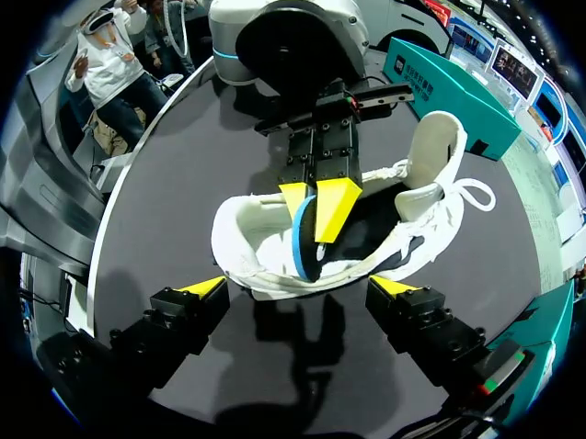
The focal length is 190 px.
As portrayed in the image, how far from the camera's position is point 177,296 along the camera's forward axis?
2.74 inches

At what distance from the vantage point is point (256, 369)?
0.157 metres

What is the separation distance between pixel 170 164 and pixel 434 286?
1.429 feet

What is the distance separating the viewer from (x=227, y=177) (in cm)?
26.0

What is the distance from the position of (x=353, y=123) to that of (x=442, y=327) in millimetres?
124

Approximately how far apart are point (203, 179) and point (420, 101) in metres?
0.472

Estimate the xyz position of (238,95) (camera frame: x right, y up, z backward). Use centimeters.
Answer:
(-12.4, 27.5, -36.2)

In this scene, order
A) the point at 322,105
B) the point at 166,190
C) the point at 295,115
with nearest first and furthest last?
the point at 322,105 → the point at 295,115 → the point at 166,190

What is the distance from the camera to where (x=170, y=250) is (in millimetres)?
214

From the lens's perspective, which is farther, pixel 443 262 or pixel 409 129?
pixel 409 129

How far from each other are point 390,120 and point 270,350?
1.413 feet

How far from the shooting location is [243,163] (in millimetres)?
270

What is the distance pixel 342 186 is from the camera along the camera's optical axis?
0.337 feet

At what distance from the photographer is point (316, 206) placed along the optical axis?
0.112 m

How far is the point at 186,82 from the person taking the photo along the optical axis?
44.5 centimetres

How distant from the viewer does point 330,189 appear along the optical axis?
4.18 inches

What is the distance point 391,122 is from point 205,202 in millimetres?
366

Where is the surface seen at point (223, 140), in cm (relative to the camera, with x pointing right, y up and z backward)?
(-11.9, 13.3, -29.5)

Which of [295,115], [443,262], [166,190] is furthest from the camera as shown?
[166,190]

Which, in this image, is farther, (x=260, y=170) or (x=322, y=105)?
(x=260, y=170)

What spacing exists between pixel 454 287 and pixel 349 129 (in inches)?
9.79

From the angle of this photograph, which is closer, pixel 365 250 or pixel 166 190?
pixel 365 250

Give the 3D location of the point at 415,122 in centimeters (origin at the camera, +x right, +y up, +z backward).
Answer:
(26.8, 21.0, -32.7)
